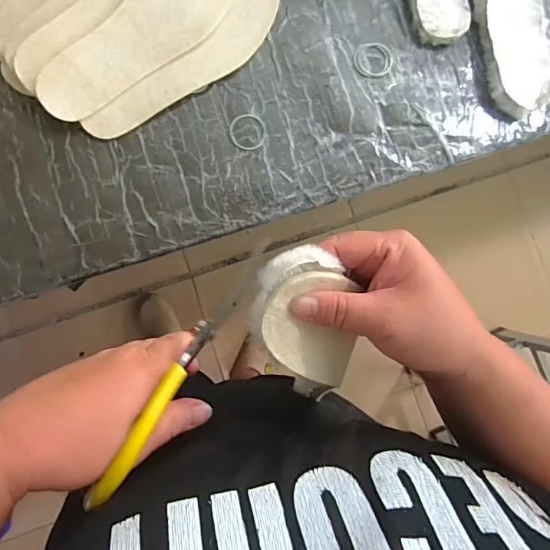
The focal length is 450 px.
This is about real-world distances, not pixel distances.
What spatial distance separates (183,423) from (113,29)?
40.8 cm

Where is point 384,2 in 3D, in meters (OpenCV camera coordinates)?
(0.131, -0.334, 0.524)

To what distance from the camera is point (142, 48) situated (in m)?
0.456

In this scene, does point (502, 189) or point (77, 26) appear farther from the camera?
point (502, 189)

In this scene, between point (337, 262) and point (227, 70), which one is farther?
point (227, 70)

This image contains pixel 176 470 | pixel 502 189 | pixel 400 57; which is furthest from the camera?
pixel 502 189

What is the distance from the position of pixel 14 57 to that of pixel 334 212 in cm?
97.9

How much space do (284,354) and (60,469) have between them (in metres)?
0.133

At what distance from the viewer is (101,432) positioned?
0.244 m

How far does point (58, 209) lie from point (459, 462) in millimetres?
432

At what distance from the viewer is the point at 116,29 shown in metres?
0.445

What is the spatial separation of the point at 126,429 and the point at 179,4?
0.438 metres

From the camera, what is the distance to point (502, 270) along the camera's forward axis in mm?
1468

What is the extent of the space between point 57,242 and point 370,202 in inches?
39.89

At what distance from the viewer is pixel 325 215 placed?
129.6 centimetres

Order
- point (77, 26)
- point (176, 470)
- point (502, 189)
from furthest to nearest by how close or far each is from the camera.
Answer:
point (502, 189) → point (77, 26) → point (176, 470)

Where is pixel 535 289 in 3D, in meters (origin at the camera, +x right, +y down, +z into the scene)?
(0.765, 0.028, 1.424)

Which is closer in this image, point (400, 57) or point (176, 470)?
point (176, 470)

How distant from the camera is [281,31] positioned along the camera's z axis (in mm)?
504

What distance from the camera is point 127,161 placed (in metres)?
0.480

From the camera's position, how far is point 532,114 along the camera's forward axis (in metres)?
0.541

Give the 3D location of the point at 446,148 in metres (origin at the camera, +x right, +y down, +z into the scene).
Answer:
(0.197, -0.153, 0.532)

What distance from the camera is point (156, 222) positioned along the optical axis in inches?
19.02
